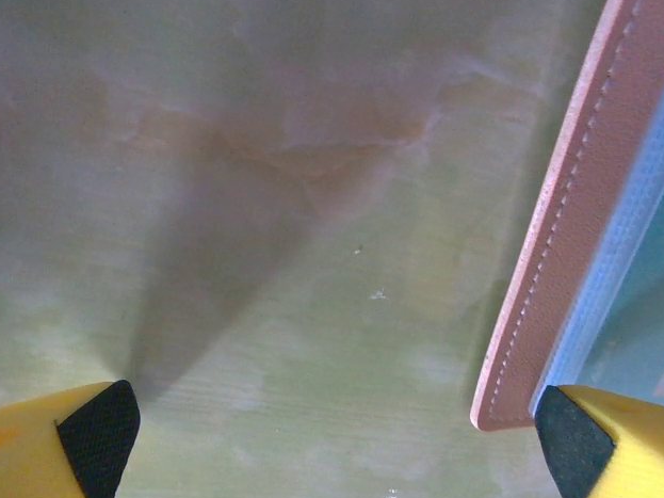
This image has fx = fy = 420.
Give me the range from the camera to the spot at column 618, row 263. Around 8.5 cm.
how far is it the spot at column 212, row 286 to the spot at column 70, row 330 ~3.1 cm
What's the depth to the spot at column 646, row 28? Depth: 7.0 cm.
